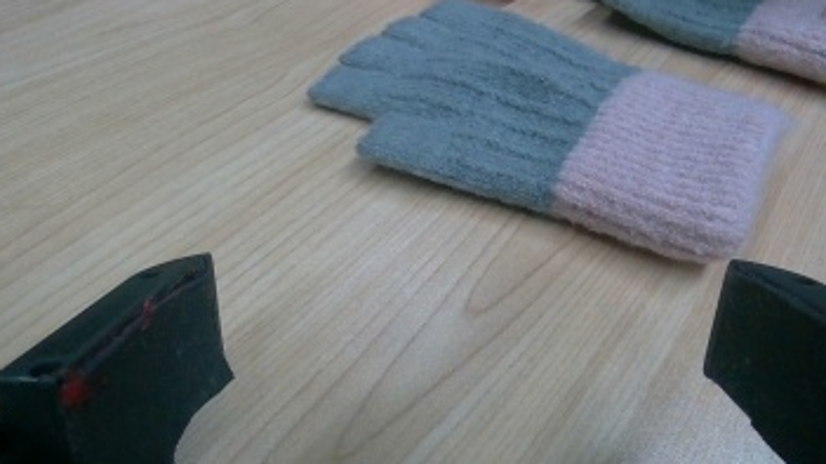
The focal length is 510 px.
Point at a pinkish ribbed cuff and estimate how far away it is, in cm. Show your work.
Position in the image: (660, 184)
Edge pixels: (585, 135), (759, 194)
Size in the image = √((759 − 585)² + (194 − 135)²) = 184 px
True size ≈ 5.2 cm
Depth = focal length × true size / size in the image = 510 × 5.2 / 184 = 14.4 cm
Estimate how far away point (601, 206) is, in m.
0.148
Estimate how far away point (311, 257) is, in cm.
15.2
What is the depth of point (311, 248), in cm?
15.4
